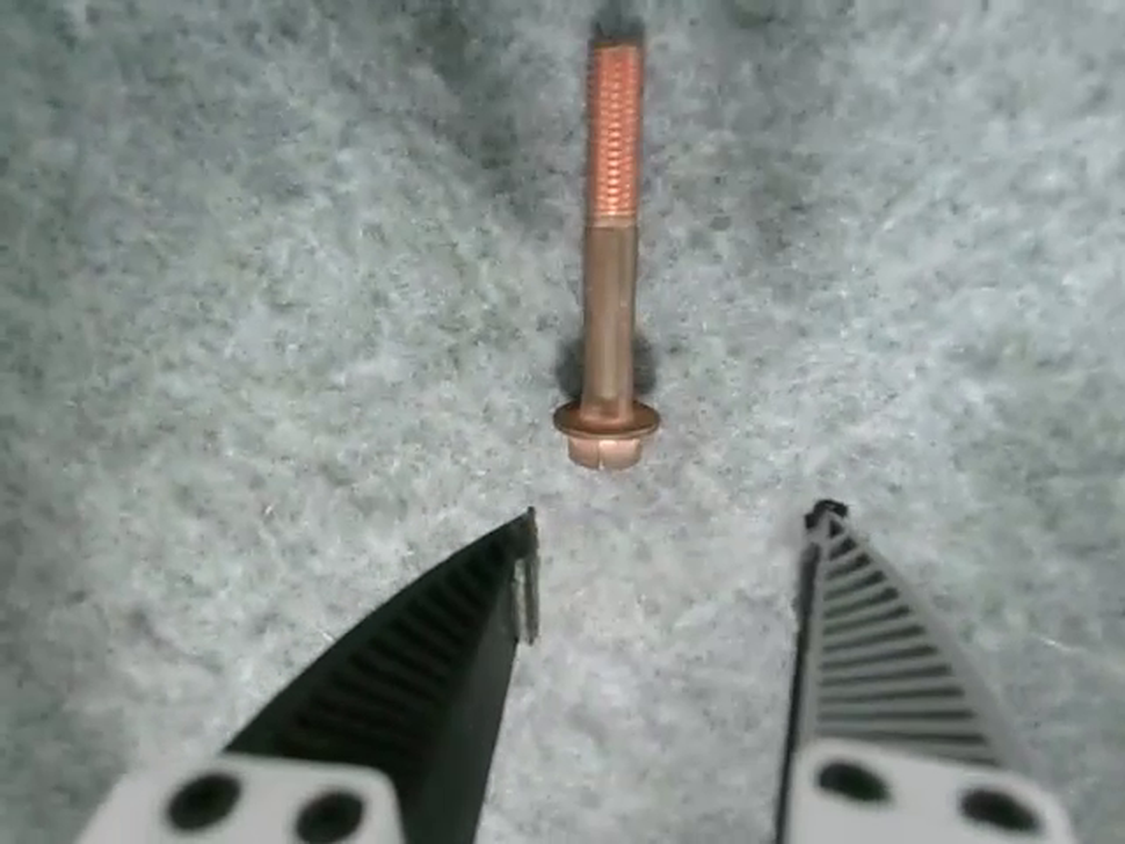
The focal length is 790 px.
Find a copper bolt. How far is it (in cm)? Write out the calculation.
Location: (610, 264)
Edges: (591, 38), (609, 469)
Size in pixels = √((609 - 591)² + (469 - 38)²) = 431 px
True size ≈ 7.6 cm
Depth = focal length × true size / size in pixels = 790 × 7.6 / 431 = 13.9 cm
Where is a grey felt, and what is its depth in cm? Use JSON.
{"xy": [213, 264], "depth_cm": 15.0}
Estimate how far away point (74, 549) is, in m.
0.178
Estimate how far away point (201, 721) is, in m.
0.198
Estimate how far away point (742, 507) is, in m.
0.165
